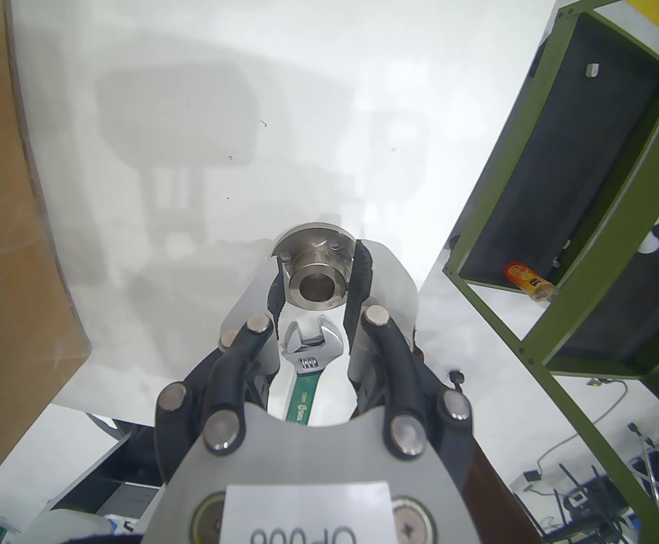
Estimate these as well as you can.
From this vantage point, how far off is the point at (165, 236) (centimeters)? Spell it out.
fourteen centimetres
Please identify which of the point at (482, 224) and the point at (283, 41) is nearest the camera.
the point at (283, 41)
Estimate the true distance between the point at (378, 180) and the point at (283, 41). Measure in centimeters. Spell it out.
seven centimetres
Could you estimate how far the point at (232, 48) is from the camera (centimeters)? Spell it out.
ten centimetres
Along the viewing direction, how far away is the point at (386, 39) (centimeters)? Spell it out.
nine centimetres
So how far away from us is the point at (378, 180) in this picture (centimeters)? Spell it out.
twelve centimetres
